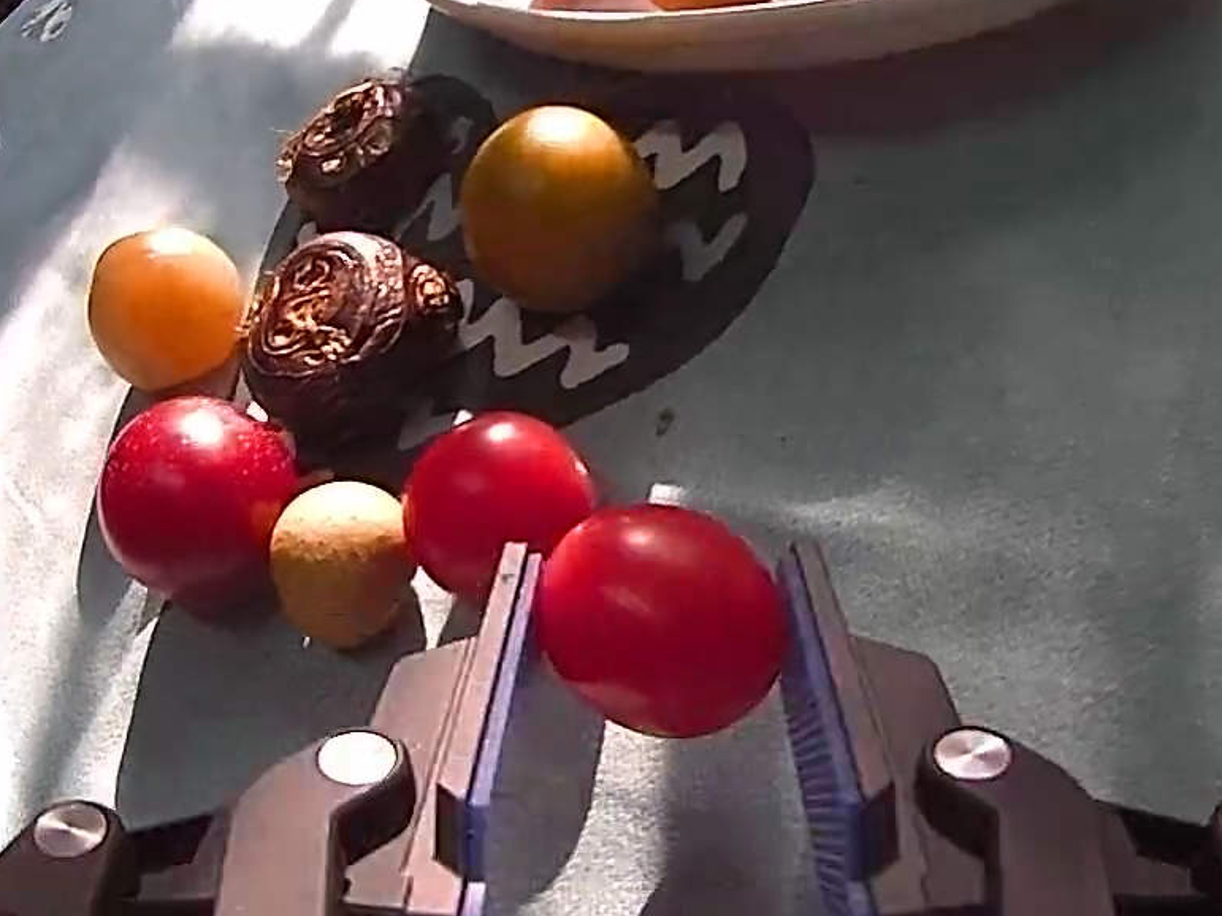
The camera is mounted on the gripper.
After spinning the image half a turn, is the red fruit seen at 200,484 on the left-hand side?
No
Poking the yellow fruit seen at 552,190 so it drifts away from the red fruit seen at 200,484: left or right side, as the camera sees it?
Left
